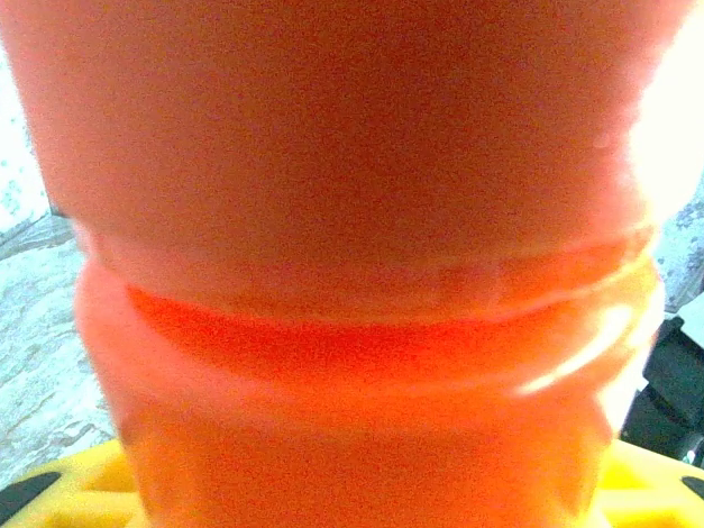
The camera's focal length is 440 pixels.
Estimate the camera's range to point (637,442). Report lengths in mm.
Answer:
The depth is 434 millimetres.
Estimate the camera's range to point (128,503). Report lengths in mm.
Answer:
The depth is 58 millimetres.
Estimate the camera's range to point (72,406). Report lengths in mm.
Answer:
The depth is 382 millimetres.
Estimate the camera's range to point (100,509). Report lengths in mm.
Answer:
The depth is 56 millimetres.
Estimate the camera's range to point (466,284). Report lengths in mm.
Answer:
The depth is 55 millimetres.
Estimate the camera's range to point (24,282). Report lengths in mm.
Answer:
The depth is 502 millimetres.
